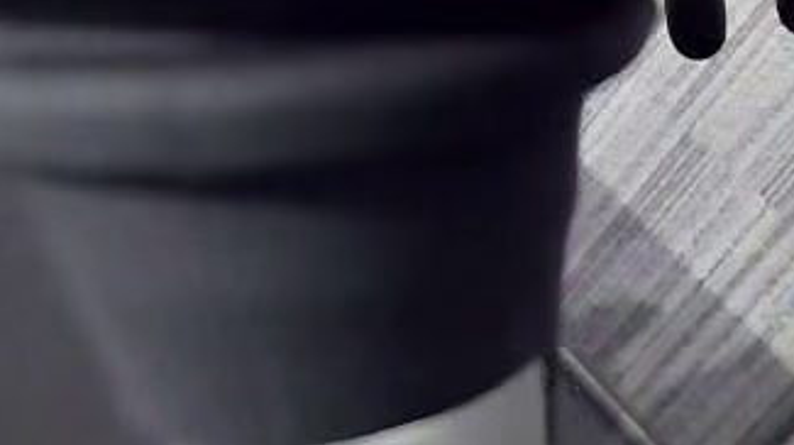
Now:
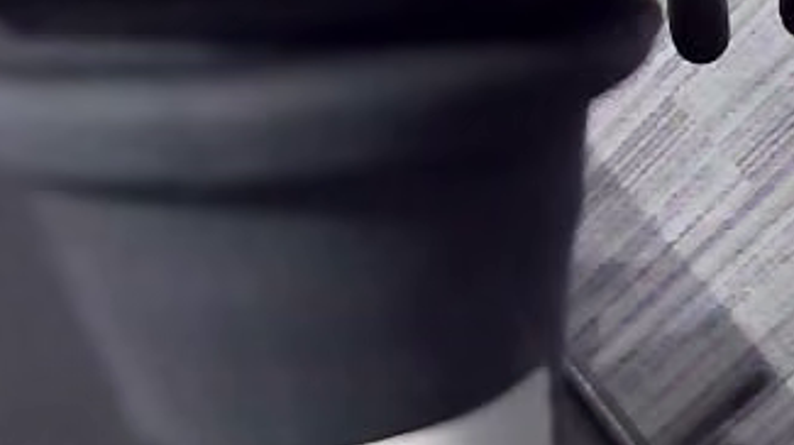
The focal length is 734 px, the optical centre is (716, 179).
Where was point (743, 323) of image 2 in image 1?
[784, 355]
